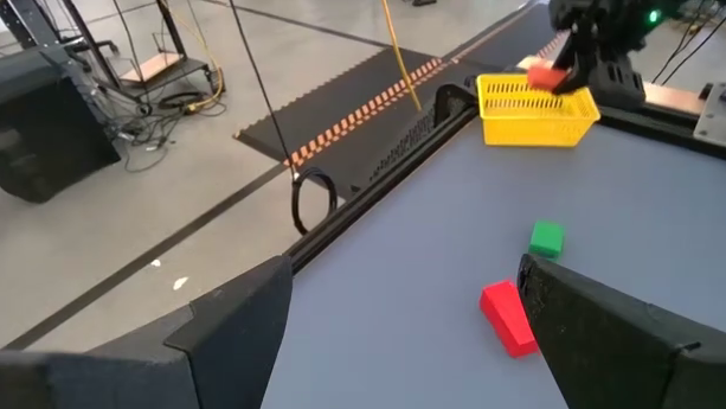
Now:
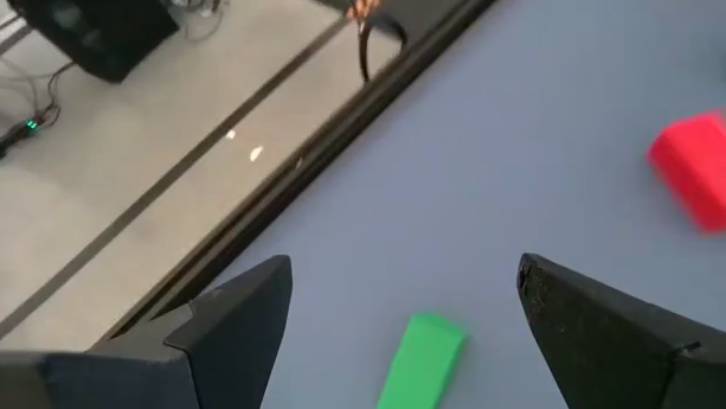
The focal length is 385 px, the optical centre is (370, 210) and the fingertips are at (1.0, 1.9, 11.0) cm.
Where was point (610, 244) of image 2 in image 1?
[453, 367]
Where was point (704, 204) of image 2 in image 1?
[507, 339]
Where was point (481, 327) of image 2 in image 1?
out of view
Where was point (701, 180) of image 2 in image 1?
[504, 324]
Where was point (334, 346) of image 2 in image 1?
out of view
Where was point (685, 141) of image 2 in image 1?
[495, 297]
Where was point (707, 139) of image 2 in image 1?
[506, 296]
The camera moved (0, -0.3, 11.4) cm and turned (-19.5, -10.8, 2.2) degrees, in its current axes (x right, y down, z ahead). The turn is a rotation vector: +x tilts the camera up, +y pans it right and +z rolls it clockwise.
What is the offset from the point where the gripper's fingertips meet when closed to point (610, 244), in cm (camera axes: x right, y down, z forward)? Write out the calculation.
Same point in image 1: (453, 367)
Lens distortion: small
Corrected for the turn = (453, 367) rotated by (19.5, 10.8, -2.2) degrees = (528, 228)
Disparity in x = 528 - 610 = -82 px
Pixels from centre = 528 - 370 = 158 px
Depth = (focal length * move right - pixels from centre * move ahead) / disparity = (385 * 0 - 158 * 11.4) / (-82) = (0 - 1801.2) / (-82) = -1801.2 / (-82) = 22.0 cm
Right of the camera: about 13.9 cm
Down from the camera: about 2.0 cm
From the fingertips = (right, down, depth) - fingertips = (13.9, 2.0, 22.0) - (1.0, 1.9, 11.0) = (12.9, 0.1, 11.0) cm
Would closing now pinch that exact spot? no
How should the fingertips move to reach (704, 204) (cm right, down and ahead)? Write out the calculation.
Same point in image 1: (507, 339)
Lens distortion: small
Corrected for the turn = (507, 339) rotated by (19.5, 10.8, -2.2) degrees = (589, 201)
Disparity in x = 589 - 704 = -115 px
Pixels from centre = 589 - 370 = 219 px
Depth = (focal length * move right - pixels from centre * move ahead) / disparity = (385 * 0 - 219 * 11.4) / (-115) = (0 - 2496.6) / (-115) = -2496.6 / (-115) = 21.7 cm
Right of the camera: about 19.1 cm
Down from the camera: about -0.3 cm
From the fingertips = (right, down, depth) - fingertips = (19.1, -0.3, 21.7) - (1.0, 1.9, 11.0) = (18.1, -2.2, 10.7) cm
Would closing now pinch that exact spot? no
